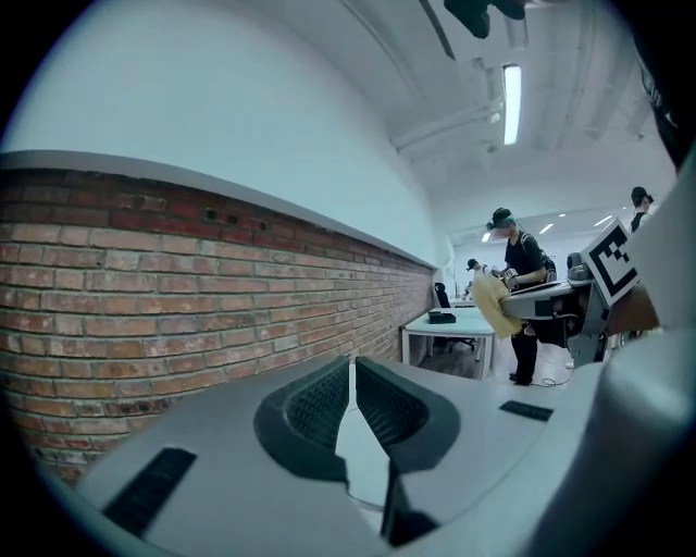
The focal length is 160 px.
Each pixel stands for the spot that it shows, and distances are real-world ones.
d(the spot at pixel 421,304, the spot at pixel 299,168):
214 centimetres.
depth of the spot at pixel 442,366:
194 centimetres.
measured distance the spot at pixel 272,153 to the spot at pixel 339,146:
49 centimetres.
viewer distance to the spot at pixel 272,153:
47 centimetres.
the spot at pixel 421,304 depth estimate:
215 centimetres.
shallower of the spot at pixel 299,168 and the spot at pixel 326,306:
The spot at pixel 299,168.
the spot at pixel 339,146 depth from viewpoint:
79 centimetres.
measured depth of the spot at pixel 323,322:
77 centimetres.
